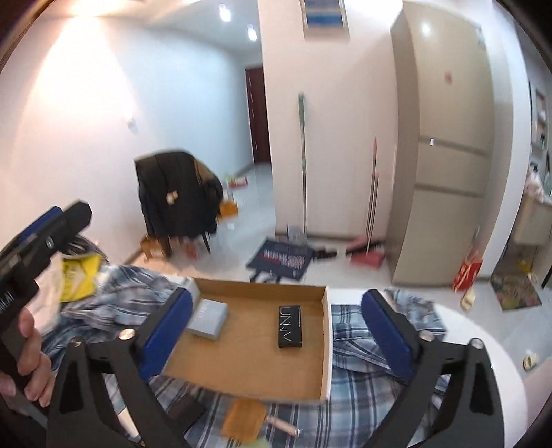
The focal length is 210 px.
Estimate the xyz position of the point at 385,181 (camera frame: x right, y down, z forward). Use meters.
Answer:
(0.805, -0.356, 1.366)

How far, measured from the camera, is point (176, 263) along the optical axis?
165.3 cm

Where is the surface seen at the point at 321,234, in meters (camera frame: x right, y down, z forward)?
(0.390, 0.038, 1.752)

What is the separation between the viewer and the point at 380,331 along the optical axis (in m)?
0.080

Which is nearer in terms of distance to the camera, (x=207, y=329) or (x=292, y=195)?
(x=207, y=329)

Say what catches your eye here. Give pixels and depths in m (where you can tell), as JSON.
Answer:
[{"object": "blue-and-white plaid cloth", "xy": [362, 410]}, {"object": "pale handle", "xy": [282, 425]}, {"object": "chair", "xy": [178, 198], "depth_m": 1.323}]

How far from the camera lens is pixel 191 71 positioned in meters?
2.051

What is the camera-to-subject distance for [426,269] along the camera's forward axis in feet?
3.651

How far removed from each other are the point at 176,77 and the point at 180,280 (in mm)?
2596

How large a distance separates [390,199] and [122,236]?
7.490ft

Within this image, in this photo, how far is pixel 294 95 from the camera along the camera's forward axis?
4.165 feet

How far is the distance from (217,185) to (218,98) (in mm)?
2297

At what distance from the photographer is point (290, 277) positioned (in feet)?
4.717

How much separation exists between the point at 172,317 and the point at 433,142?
117.3 centimetres

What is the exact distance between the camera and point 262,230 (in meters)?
2.029

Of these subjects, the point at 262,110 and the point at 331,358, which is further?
the point at 262,110

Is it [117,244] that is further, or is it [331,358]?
[117,244]

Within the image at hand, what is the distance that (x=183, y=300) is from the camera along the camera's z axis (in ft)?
0.310
